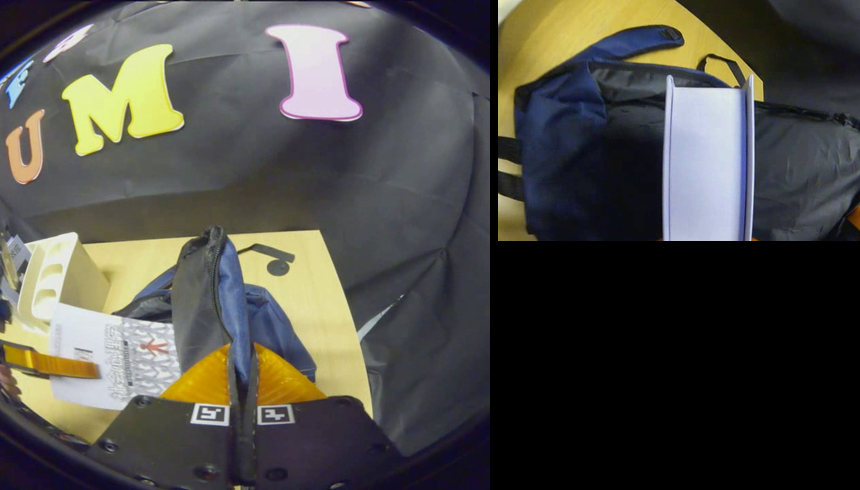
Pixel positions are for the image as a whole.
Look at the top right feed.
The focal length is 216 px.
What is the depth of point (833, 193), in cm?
19.6
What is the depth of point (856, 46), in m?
0.355
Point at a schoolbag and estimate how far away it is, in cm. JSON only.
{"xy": [573, 171], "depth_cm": 17.6}
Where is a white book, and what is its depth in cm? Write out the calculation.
Pixel: (708, 206)
Edge pixels: (663, 213), (753, 213)
Apparent size = 753 - 663 = 90 px
Actual size ≈ 4.2 cm
Distance from the camera = focal length · actual size / apparent size = 216 · 4.2 / 90 = 10.1 cm
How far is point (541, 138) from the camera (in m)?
0.159
